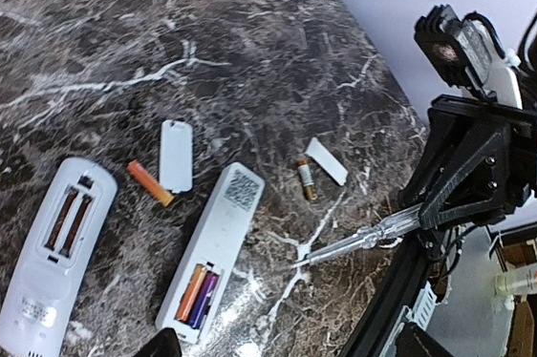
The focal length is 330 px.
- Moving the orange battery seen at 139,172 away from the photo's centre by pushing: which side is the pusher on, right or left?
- Right.
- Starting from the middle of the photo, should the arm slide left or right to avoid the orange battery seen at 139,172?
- Right.
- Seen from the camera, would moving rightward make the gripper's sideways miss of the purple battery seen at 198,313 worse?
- Yes.
